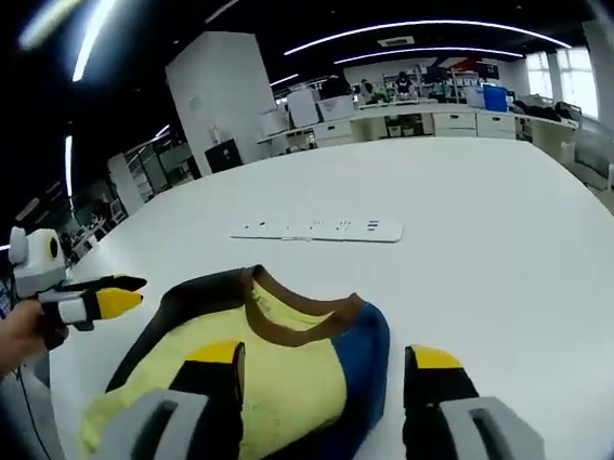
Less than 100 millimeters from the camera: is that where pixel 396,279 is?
nope

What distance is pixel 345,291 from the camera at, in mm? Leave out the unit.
220

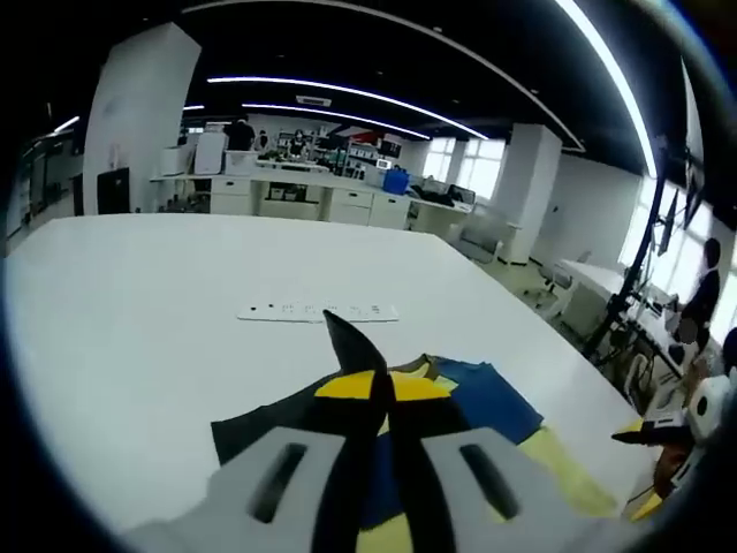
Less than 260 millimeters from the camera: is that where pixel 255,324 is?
nope

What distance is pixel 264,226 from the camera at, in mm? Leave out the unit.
755

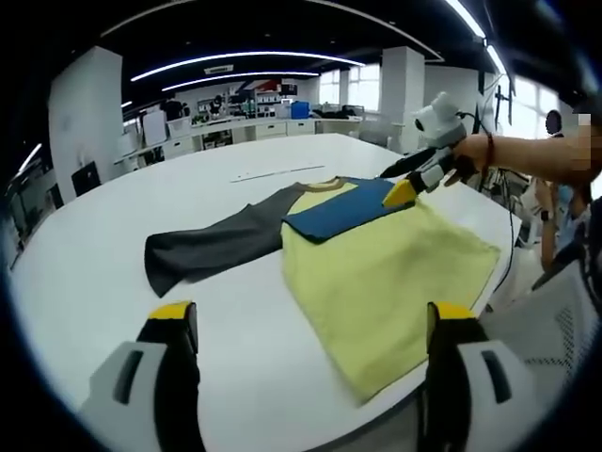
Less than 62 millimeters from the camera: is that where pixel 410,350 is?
nope

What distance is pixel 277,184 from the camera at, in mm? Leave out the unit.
496

